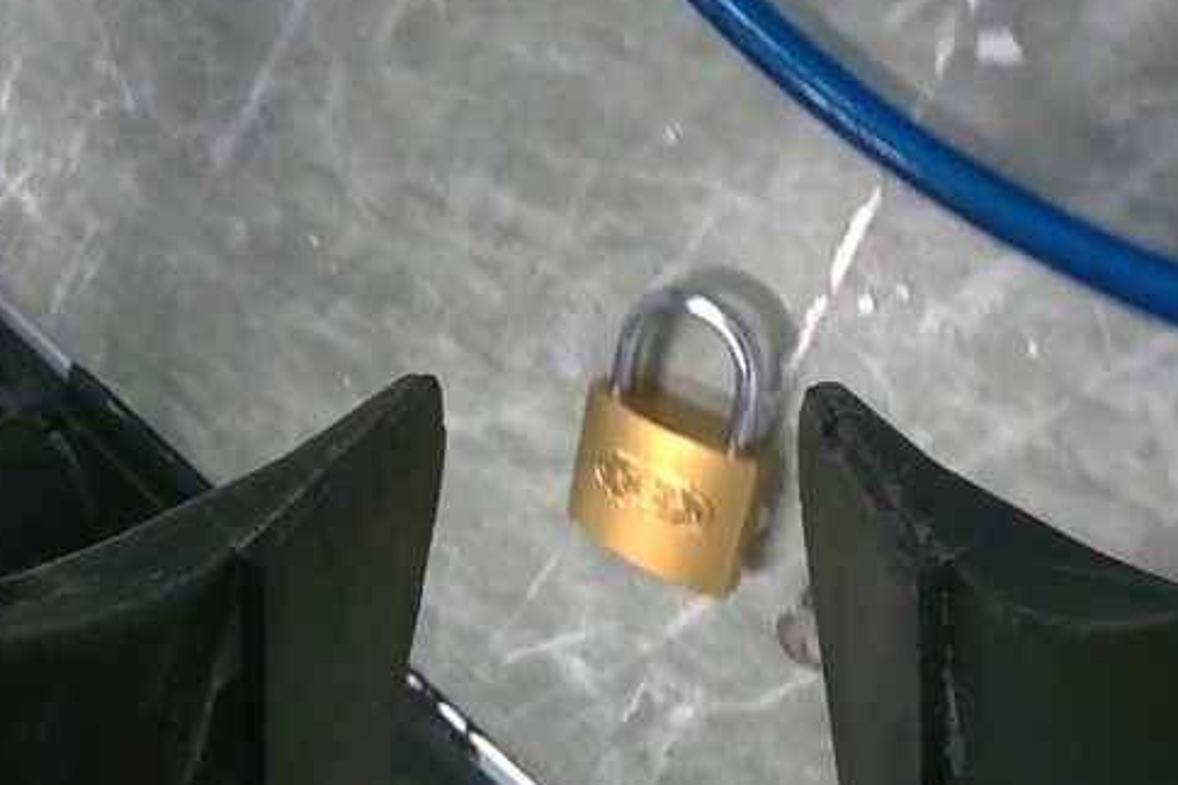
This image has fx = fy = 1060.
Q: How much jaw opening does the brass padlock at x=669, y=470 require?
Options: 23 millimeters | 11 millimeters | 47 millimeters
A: 47 millimeters
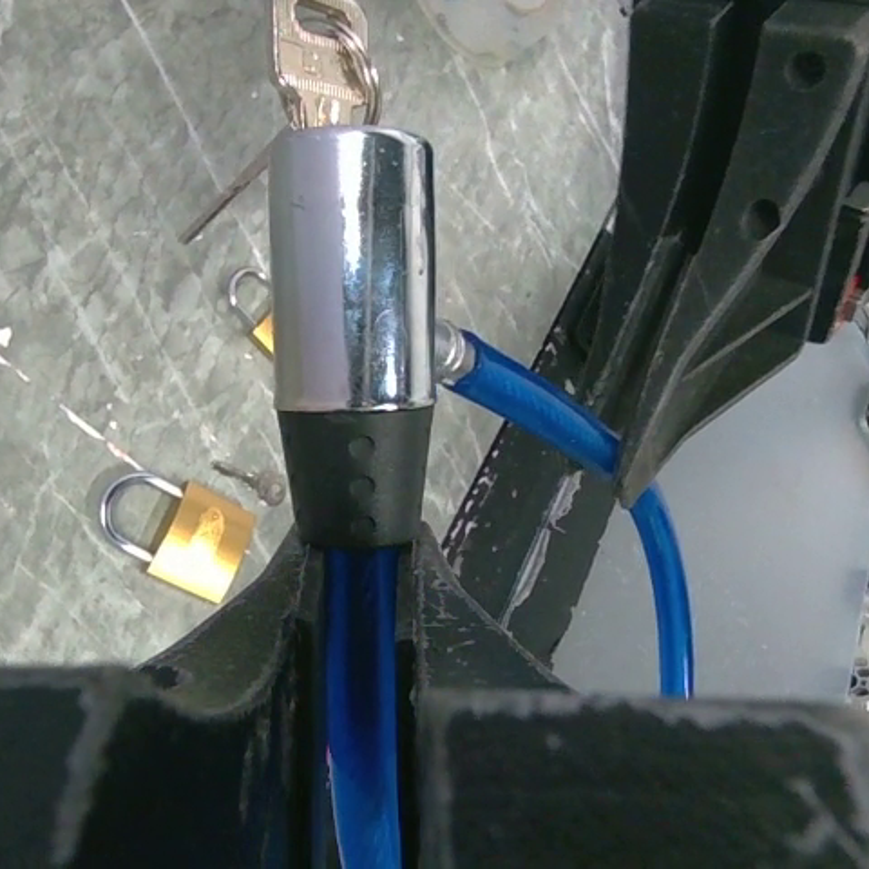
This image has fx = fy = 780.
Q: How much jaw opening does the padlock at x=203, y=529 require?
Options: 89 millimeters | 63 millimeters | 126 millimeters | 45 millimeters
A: 45 millimeters
